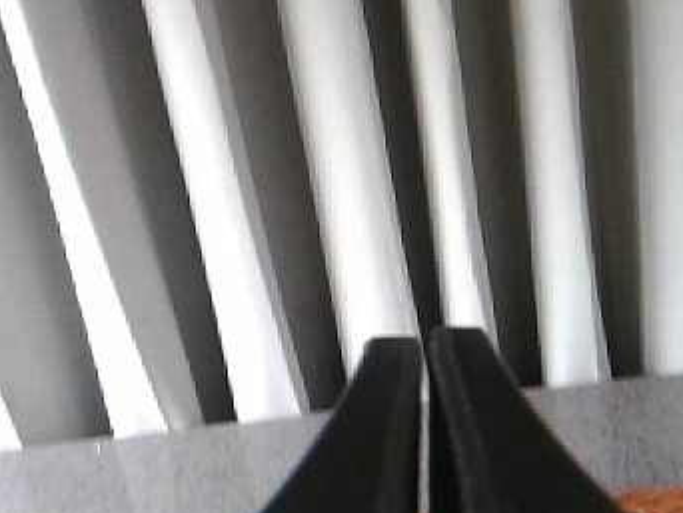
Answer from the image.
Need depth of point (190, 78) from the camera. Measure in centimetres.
About 66.6cm.

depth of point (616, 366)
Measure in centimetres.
I'd estimate 77.4cm.

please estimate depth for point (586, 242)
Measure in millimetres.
Point (586, 242) sits about 703mm away.

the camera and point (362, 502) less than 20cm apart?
yes

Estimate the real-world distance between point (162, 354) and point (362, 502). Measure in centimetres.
Close to 70.9cm.

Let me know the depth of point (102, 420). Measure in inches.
Approximately 32.8in.

